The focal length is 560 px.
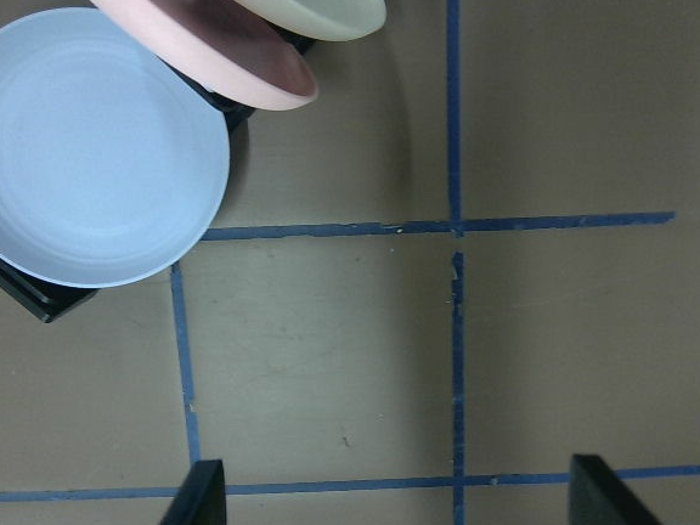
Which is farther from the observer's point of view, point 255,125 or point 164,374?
point 164,374

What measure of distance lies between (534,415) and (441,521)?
0.136 m

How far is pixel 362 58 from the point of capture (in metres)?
0.450

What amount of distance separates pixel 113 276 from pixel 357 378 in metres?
0.222

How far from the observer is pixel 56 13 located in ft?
1.319

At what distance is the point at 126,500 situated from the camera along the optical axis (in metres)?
0.524

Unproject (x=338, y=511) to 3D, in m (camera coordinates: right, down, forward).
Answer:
(-0.011, 0.235, 0.530)

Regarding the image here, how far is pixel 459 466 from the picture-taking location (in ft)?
1.715

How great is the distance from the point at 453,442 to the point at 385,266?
0.585 feet

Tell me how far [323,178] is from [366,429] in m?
0.230

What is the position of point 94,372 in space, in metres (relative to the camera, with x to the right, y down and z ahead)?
(-0.227, 0.098, 0.499)

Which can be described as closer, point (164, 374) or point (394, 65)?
point (394, 65)

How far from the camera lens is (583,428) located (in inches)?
20.35

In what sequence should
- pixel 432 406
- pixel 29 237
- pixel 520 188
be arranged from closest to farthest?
1. pixel 29 237
2. pixel 520 188
3. pixel 432 406

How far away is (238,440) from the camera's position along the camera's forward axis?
0.514 m

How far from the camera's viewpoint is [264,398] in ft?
1.660

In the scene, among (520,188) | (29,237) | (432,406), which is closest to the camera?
(29,237)

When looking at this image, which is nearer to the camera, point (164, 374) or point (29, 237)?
point (29, 237)

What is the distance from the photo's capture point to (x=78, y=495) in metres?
0.522

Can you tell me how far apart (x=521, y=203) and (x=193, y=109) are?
276 millimetres

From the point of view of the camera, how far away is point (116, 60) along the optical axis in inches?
16.87

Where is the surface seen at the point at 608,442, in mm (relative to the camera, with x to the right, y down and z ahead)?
(239, 167, 520)

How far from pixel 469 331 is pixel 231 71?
0.314 m
